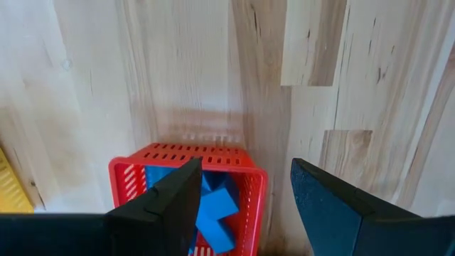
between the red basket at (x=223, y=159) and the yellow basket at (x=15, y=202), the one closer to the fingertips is the red basket.
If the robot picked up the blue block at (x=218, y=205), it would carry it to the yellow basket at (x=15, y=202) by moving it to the left in the frame.
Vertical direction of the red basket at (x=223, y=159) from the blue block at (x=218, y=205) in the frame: up
